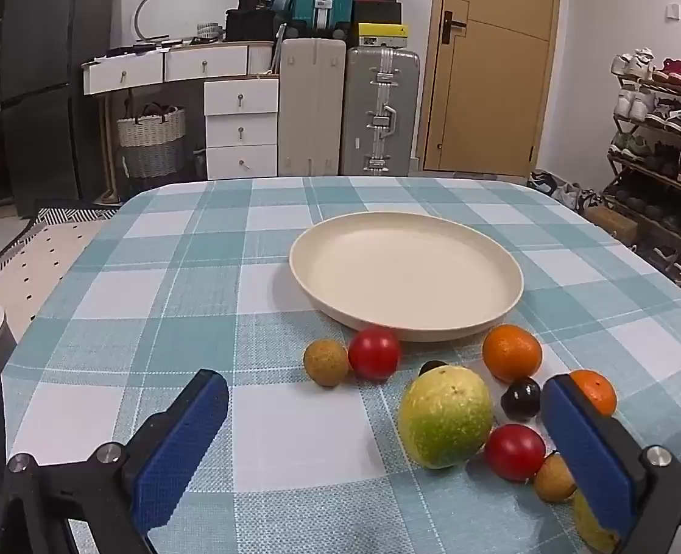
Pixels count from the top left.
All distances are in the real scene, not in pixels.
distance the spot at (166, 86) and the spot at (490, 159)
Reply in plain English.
The Euclidean distance from the spot at (166, 86) to the spot at (490, 159) measures 8.6 ft.
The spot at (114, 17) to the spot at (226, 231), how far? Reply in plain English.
The direct distance between the spot at (114, 17) and the spot at (226, 231) works out to 8.4 ft.
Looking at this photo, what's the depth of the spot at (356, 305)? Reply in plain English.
From the viewpoint of this photo, the spot at (356, 305) is 1.1 ft away.
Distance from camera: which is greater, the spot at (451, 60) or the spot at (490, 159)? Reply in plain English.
Of the spot at (451, 60) and the spot at (490, 159), the one farther from the camera is the spot at (490, 159).
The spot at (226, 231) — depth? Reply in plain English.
The spot at (226, 231) has a depth from the camera of 1.5 ft.
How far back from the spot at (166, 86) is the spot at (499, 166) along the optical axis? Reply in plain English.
The depth gap between the spot at (166, 86) and the farther spot at (499, 166) is 3.8 ft.
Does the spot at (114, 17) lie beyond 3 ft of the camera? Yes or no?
yes
